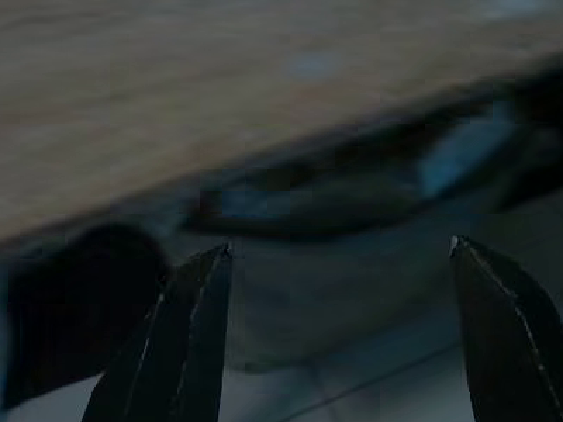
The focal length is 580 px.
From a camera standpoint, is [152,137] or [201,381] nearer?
[201,381]

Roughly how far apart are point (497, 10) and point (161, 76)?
163 millimetres

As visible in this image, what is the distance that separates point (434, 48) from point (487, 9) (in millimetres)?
43

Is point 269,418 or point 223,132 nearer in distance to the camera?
point 223,132

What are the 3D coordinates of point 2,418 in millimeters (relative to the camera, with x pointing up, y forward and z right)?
(-294, 822, -396)

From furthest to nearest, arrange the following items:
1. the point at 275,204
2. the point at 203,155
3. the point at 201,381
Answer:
the point at 275,204, the point at 203,155, the point at 201,381

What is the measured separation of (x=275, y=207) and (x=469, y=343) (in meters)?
0.484

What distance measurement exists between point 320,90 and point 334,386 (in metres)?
0.690

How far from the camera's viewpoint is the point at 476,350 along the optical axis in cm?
9.7

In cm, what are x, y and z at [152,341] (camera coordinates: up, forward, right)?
(-1.7, 7.7, -1.7)

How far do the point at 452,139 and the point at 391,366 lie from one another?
0.419m

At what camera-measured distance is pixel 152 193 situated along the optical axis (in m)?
0.214

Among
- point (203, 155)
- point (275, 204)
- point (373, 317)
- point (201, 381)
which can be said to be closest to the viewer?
point (201, 381)

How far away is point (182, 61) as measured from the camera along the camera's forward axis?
0.819ft

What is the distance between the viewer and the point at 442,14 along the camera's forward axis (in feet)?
0.881

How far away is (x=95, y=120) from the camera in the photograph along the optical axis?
0.232m

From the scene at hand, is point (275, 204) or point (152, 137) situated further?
point (275, 204)

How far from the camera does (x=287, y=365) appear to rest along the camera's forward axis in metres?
0.862

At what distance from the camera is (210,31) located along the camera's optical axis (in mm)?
261

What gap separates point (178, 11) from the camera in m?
0.270

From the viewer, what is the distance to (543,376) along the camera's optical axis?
7.4 centimetres

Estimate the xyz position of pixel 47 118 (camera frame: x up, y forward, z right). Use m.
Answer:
(0.038, 0.232, -0.096)

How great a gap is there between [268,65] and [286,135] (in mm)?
42
